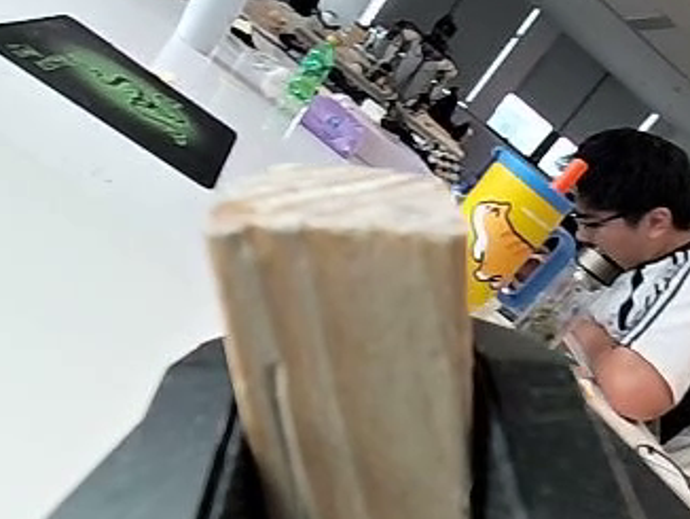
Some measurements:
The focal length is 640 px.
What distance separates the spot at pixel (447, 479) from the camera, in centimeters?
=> 6.6 cm
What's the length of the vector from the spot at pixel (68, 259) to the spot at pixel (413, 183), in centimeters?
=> 34.4 cm
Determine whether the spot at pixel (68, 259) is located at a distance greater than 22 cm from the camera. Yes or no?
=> Yes
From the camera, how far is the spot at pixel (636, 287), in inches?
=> 44.1 in
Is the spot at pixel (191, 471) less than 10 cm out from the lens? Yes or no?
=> Yes
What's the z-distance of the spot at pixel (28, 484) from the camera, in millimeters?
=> 238 mm
